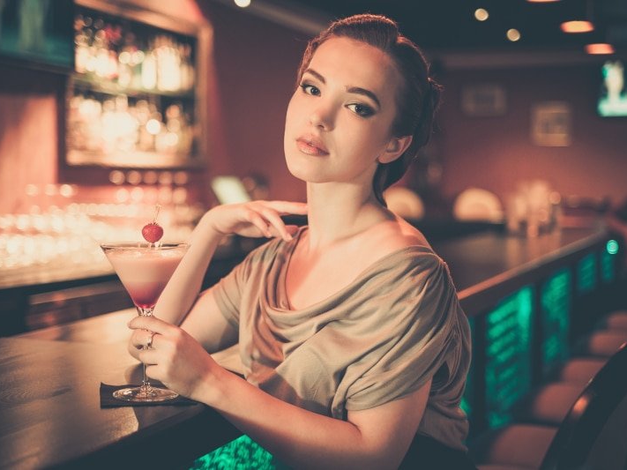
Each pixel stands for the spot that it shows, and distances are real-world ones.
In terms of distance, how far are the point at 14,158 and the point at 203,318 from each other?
332 cm

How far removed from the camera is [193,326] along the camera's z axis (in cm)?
182

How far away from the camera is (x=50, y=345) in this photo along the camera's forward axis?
1.81 m

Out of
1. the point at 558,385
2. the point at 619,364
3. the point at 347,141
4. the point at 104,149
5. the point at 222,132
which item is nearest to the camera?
the point at 619,364

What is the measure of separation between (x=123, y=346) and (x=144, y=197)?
412cm

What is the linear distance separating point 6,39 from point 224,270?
1.78m

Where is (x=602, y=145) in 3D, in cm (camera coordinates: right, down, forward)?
(413, -127, 1087)

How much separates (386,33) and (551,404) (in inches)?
65.7

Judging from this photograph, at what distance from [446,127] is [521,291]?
8.73m

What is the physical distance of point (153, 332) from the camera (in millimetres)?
1255

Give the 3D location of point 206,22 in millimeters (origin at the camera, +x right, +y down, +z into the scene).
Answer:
(-911, -1814, 6532)

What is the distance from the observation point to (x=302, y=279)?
165 cm

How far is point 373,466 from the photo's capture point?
1.31 m

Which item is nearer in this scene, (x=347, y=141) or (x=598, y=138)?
(x=347, y=141)

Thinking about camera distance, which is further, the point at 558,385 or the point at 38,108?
the point at 38,108

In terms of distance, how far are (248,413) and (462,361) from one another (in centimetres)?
53

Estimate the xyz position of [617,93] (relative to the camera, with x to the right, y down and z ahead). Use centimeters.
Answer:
(422, -197, 1057)

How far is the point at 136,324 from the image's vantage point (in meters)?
1.25

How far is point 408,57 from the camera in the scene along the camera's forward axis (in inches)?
61.3

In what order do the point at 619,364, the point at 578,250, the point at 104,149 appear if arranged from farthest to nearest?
the point at 104,149, the point at 578,250, the point at 619,364

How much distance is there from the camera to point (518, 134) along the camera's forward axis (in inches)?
447

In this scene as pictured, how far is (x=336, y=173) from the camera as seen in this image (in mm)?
1523

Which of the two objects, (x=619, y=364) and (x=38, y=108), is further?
(x=38, y=108)
